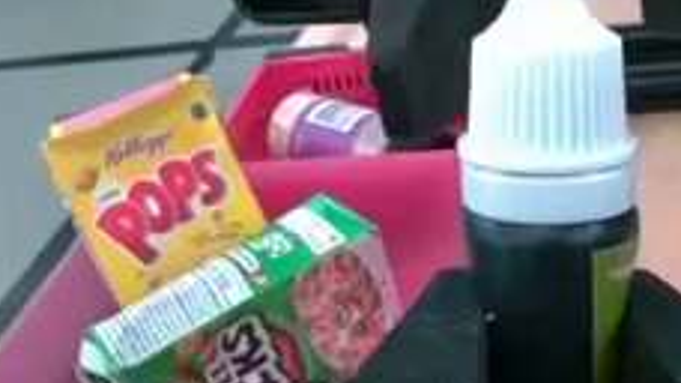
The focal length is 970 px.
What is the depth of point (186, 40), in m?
2.797
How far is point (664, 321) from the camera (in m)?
0.091
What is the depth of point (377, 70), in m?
0.097
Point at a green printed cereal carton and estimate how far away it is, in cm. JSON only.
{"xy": [210, 363], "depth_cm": 37.6}
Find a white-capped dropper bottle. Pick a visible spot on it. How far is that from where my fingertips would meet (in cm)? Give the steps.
Where the fingertips would meet: at (551, 305), depth ≈ 11.0 cm
White-capped dropper bottle: at (551, 142), depth ≈ 9.1 cm
Forward = object depth − fingertip depth = 9.1 − 11.0 = -1.9 cm
Right of the fingertips ≈ -0.2 cm
Down from the fingertips ≈ -1.8 cm
Total distance = √(forward² + right² + down²) = √((-1.9)² + (-0.2)² + (-1.8)²) = 2.6 cm
